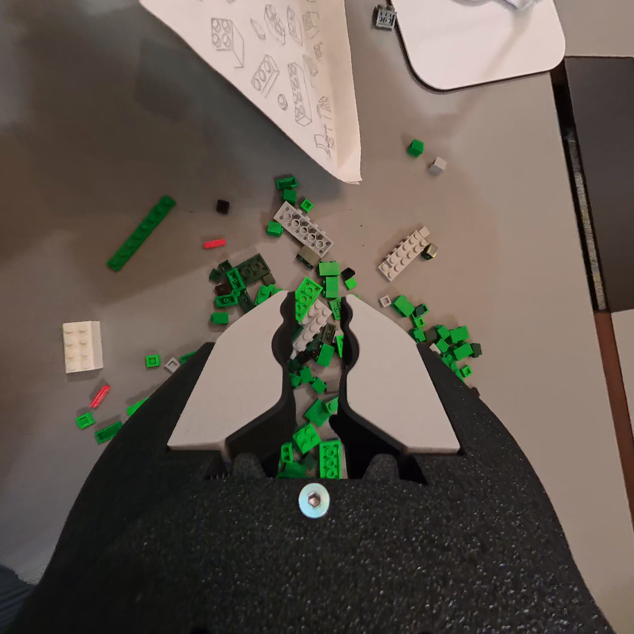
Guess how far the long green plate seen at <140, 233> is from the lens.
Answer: 18.8 cm
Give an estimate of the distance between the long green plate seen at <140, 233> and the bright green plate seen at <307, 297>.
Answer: 12.6 cm
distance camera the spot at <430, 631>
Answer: 3.6 cm
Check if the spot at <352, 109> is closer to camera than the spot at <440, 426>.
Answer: no
